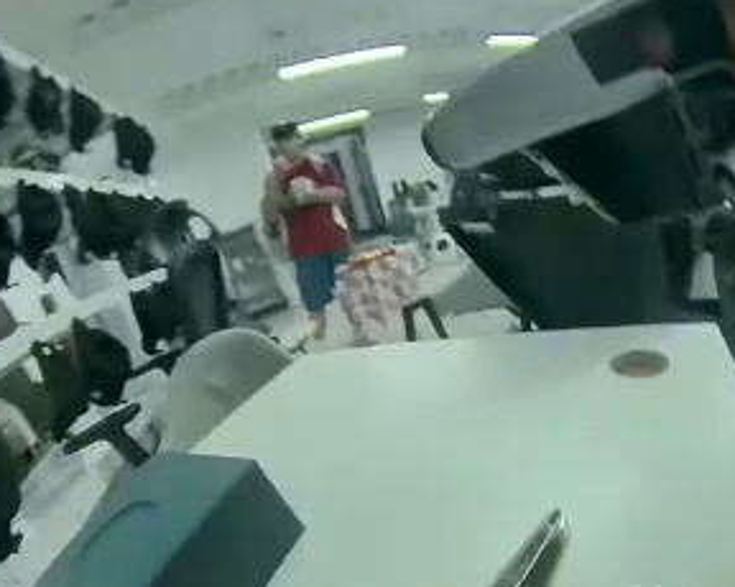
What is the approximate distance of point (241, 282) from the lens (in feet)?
20.528

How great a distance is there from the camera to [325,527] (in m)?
0.275

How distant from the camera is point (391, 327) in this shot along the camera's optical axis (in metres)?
2.598

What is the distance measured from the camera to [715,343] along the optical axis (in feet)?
0.938

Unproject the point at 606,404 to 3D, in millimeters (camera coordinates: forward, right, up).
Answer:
(271, 195, -86)

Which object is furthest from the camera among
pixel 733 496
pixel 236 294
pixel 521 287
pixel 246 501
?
pixel 236 294

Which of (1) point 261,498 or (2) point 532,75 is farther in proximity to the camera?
(1) point 261,498

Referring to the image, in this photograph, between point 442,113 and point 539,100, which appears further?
point 442,113

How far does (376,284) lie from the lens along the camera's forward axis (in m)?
2.494

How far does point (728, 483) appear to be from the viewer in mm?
146

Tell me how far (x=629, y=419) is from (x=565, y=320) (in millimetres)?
514

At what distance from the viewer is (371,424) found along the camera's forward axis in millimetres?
389

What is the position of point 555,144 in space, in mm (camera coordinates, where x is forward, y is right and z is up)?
(138, 65, 60)

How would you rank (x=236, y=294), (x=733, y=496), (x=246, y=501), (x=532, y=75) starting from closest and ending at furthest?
(x=532, y=75), (x=733, y=496), (x=246, y=501), (x=236, y=294)

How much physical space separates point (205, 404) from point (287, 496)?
79.3 centimetres

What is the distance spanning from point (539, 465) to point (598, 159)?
0.210m

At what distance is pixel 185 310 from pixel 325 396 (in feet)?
2.369

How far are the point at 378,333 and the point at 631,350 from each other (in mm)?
2361

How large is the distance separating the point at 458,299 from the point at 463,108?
4.392 ft

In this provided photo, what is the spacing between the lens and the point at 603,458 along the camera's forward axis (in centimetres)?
21.8

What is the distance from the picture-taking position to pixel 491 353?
43.6 cm

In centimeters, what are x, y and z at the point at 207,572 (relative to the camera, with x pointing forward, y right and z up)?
(20.9, -11.2, -15.6)

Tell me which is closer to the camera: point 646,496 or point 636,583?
point 636,583
